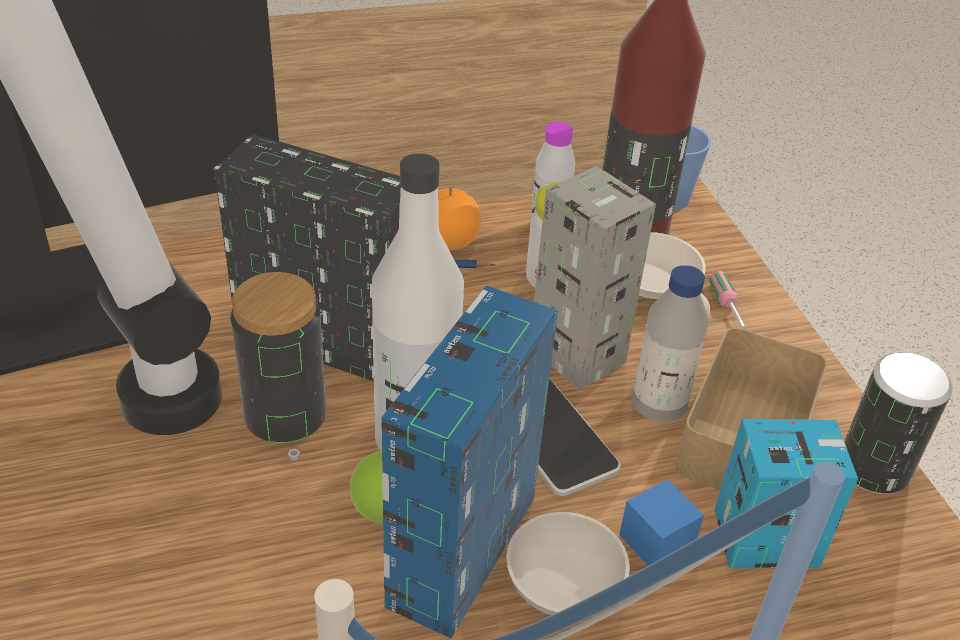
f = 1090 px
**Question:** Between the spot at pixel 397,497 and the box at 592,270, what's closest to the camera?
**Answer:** the spot at pixel 397,497

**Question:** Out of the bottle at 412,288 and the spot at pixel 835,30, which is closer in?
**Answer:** the bottle at 412,288

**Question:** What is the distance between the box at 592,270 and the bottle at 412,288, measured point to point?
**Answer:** 7.7 in

